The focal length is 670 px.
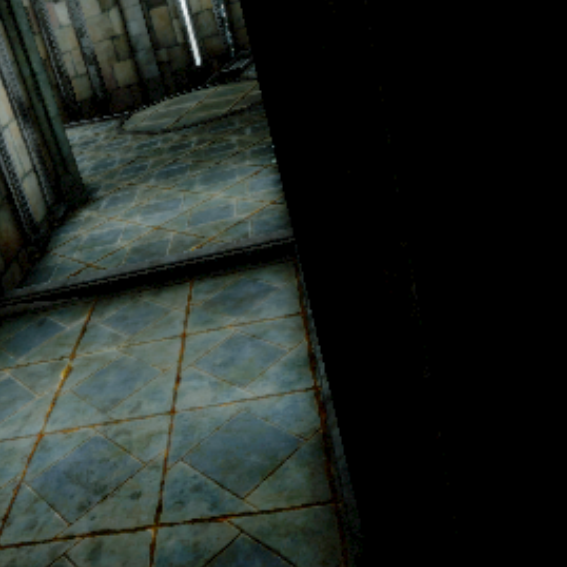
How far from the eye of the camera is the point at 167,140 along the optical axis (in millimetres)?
11078

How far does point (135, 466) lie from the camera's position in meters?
4.09

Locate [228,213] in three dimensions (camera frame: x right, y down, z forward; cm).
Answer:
(-63, -79, 744)

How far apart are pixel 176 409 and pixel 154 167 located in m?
5.96

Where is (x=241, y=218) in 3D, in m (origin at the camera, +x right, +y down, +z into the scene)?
(-0.48, -0.72, 7.25)

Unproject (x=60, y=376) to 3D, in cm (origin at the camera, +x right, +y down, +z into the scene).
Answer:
(-174, 71, 513)

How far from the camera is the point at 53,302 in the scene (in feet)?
20.7

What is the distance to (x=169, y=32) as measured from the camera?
16.4 metres

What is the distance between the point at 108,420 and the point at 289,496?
1.47m

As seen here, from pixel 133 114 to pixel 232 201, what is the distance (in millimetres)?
7021

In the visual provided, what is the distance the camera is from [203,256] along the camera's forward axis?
20.4 feet

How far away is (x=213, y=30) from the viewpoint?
16.5 meters

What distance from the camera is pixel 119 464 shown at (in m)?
4.13

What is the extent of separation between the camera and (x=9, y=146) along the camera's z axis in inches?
287

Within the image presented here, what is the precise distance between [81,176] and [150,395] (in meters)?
6.52

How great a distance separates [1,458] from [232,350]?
5.74 feet

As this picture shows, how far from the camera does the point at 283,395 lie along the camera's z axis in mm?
4446
